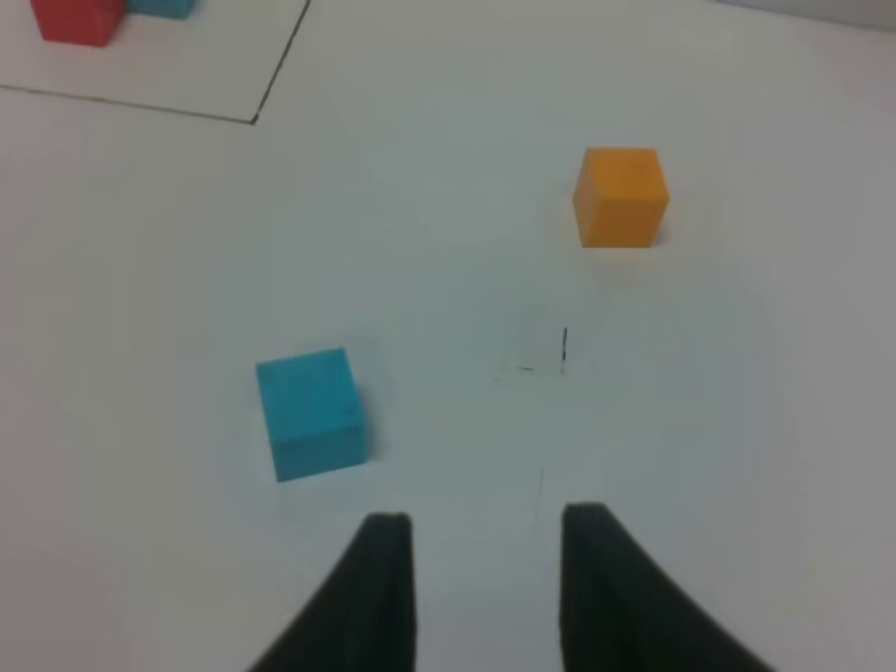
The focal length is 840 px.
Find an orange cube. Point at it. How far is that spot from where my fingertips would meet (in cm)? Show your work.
Where the fingertips would meet: at (477, 557), depth: about 12.0 cm
Orange cube: at (620, 198), depth: about 45.0 cm
Forward = object depth - fingertip depth = 45.0 - 12.0 = 33.0 cm
Right of the fingertips: about 8.9 cm
Down from the fingertips: about -10.7 cm
Total distance = sqrt(forward^2 + right^2 + down^2) = sqrt(33.0^2 + 8.9^2 + (-10.7)^2) = 35.8 cm
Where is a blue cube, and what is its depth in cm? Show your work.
Pixel: (311, 412)
Edge pixels: (302, 355), (326, 471)
Size in pixels = sqrt((326 - 302)^2 + (471 - 355)^2) = 118 px
Physical size: about 5.3 cm
Depth = focal length * physical size / size in pixels = 840 * 5.3 / 118 = 37.7 cm
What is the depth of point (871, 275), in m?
0.48
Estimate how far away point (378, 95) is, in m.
0.56
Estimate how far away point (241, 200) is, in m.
0.49
